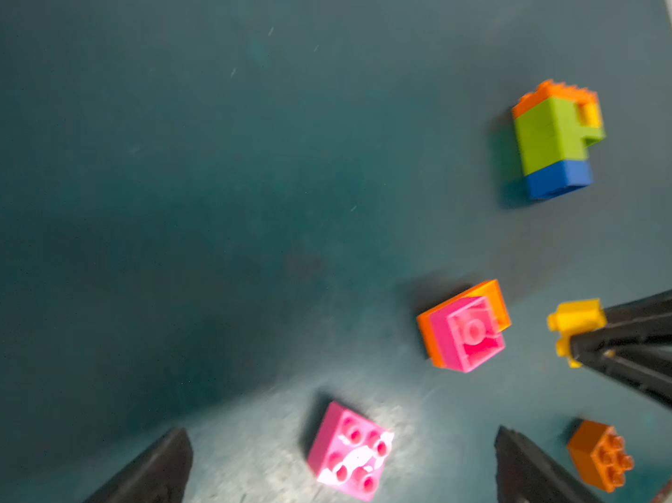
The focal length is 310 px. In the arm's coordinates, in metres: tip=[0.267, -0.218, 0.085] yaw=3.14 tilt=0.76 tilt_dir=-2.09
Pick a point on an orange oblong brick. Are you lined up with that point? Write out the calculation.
Orange oblong brick: at (595, 447)
Where the gripper would land, going straight down: (287, 403)
Error right in the image ≈ 0.221 m
Error up in the image ≈ -0.046 m
Image right, in the arm's axes = (cos(yaw), sin(yaw)) = (cos(3.14), sin(3.14)) = (-1.000, 0.002)
Image up, in the arm's axes = (-sin(yaw), cos(yaw)) = (-0.002, -1.000)
Move = error right * image right + error up * image up = 0.221 * (-1.000, 0.002) + (-0.046) * (-0.002, -1.000) = (-0.221, 0.046) m
Goal = tip + move = (0.267, -0.218) + (-0.221, 0.046) = (0.046, -0.172) m
Distance to move = sqrt((-0.221)^2 + 0.046^2) = 0.226 m
Lined up (within 0.02 m)? 0.226 >= 0.02, so no
